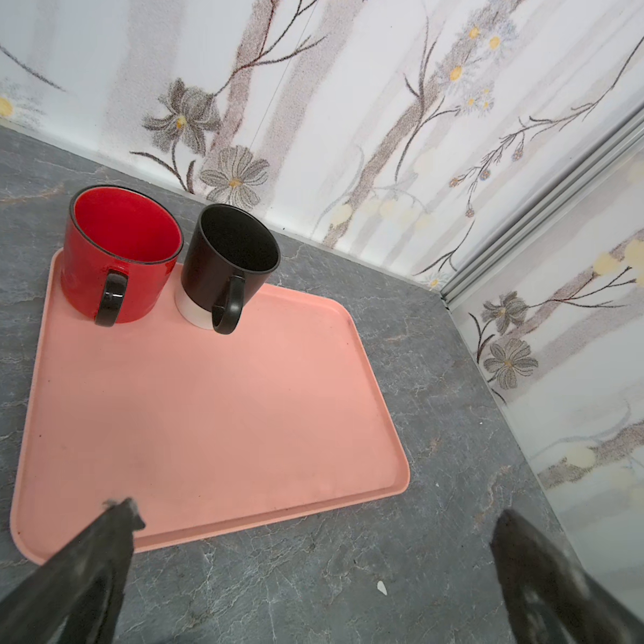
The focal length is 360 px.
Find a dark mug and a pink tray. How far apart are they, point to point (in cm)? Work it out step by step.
Dark mug: at (210, 285), depth ~ 34.6 cm
Pink tray: at (238, 430), depth ~ 35.0 cm
Offset across the image ~ 13.5 cm
Depth offset = 35.0 - 34.6 = 0.4 cm
Distance = sqrt(offset across the image**2 + depth offset**2) = sqrt(13.5**2 + 0.4**2) = 13.5 cm
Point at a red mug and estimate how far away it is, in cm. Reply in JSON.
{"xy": [124, 235], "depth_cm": 35.0}
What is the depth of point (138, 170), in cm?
51.8
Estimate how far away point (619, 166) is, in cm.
68.4
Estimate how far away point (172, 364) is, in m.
0.348
